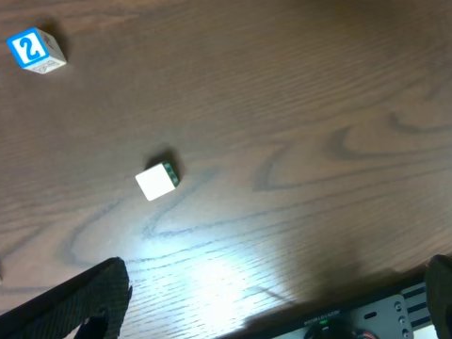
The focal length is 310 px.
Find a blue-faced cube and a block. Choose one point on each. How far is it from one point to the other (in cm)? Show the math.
Blue-faced cube: pixel (33, 45), depth ≈ 28.5 cm
Block: pixel (158, 180), depth ≈ 31.3 cm
Gap across the image ≈ 16.8 cm
Depth gap = 31.3 - 28.5 = 2.8 cm
Distance = √(gap across the image² + depth gap²) = √(16.8² + 2.8²) = 17.0 cm
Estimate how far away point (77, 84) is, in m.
0.321
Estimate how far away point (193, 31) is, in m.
0.326
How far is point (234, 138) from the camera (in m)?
0.345
